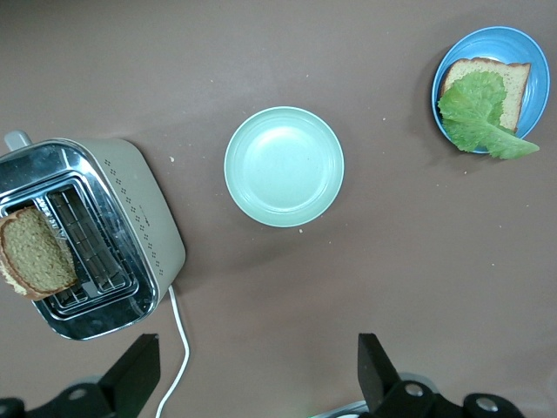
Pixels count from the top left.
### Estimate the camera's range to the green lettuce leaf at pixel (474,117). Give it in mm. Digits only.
534

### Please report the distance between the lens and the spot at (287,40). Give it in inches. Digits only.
21.2

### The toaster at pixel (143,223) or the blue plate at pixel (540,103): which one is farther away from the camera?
blue plate

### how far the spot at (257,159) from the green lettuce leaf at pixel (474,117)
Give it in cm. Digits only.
35.7

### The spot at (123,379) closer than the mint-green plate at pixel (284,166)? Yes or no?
yes

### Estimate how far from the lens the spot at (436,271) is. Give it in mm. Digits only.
639

